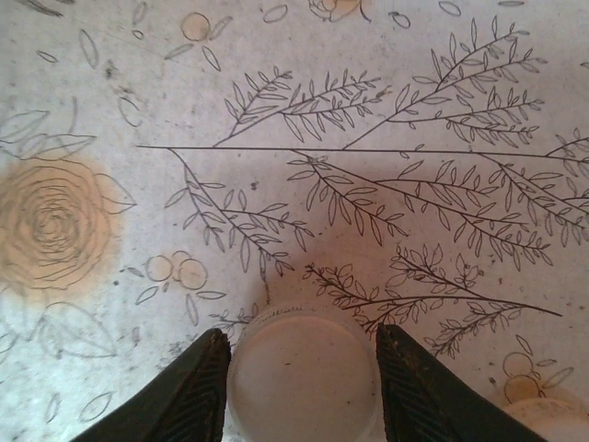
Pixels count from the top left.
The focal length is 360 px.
Prompt: Depth reading at the point at [462, 133]?
A) 2.3 in B) 4.3 in
Response: B) 4.3 in

Prompt: Is the point at [226, 161] less than 5.6 in away from where the picture was taken?
A) No B) Yes
Response: B) Yes

Prompt: How much distance lies between the point at [462, 133] and the point at [167, 40], point to point?
A) 3.8 in B) 2.0 in
Response: A) 3.8 in

